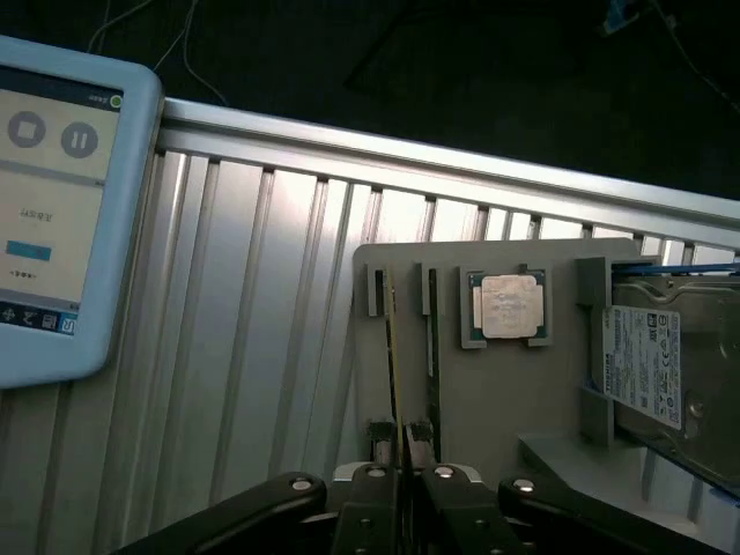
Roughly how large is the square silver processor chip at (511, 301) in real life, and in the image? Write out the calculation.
Actual size ≈ 4.3 cm
Edge pixels: (511, 275), (511, 338)
Size in pixels = 338 - 275 = 63 px
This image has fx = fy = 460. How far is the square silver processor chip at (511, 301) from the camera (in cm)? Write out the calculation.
Depth = focal length * actual size / size in pixels = 460 * 4.3 / 63 = 31.4 cm
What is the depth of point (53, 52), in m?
0.293
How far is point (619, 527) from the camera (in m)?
0.083
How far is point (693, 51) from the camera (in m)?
1.195
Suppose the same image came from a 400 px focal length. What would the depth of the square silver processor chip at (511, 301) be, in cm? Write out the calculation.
Depth = focal length * actual size / size in pixels = 400 * 4.3 / 63 = 27.3 cm
